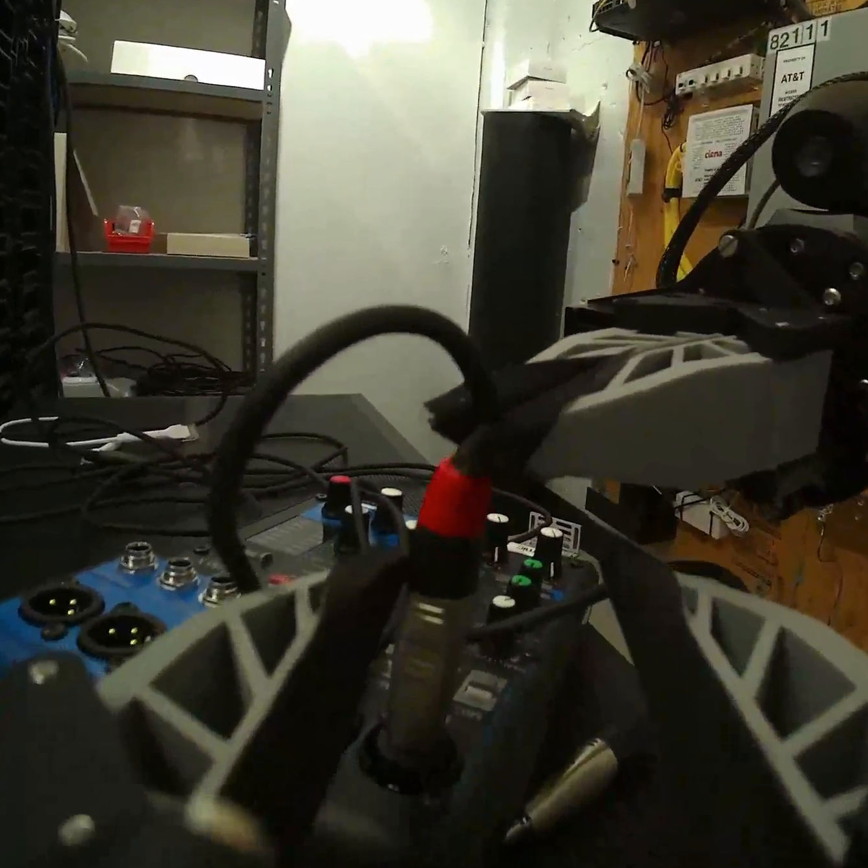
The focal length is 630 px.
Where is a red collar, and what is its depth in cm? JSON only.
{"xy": [451, 498], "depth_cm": 11.9}
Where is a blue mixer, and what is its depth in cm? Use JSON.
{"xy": [61, 619], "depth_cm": 15.5}
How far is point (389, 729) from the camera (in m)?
0.130
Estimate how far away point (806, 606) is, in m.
1.132
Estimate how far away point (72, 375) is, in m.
1.344
